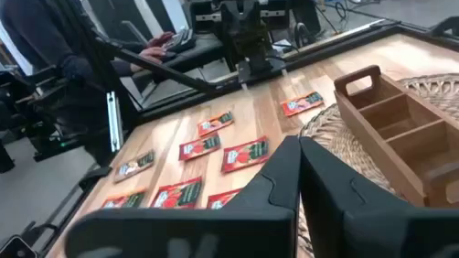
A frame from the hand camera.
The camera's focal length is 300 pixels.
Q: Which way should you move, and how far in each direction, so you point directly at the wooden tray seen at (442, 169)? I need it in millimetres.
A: Along its own axes, the gripper should go toward the wooden tray by 122 mm right and 76 mm down.
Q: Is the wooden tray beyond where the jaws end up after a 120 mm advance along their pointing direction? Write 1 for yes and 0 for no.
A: 0
